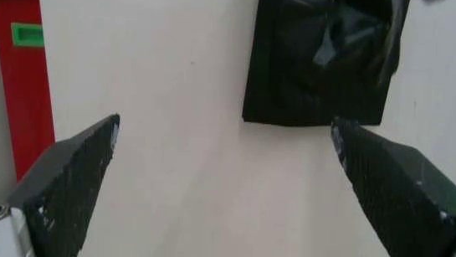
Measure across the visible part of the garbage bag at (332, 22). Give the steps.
Actual size ≈ 27.0 cm
Opposite edges: (257, 13), (401, 32)
Apparent size = √((401 - 257)² + (32 - 13)²) = 145 px
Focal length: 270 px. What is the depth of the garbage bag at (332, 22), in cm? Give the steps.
Distance = focal length × actual size / apparent size = 270 × 27.0 / 145 = 50.3 cm
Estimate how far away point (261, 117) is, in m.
0.518
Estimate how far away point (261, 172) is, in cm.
60.4
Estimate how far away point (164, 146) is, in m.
0.569
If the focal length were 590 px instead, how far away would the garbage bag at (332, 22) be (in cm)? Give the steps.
Distance = focal length × actual size / apparent size = 590 × 27.0 / 145 = 109.9 cm
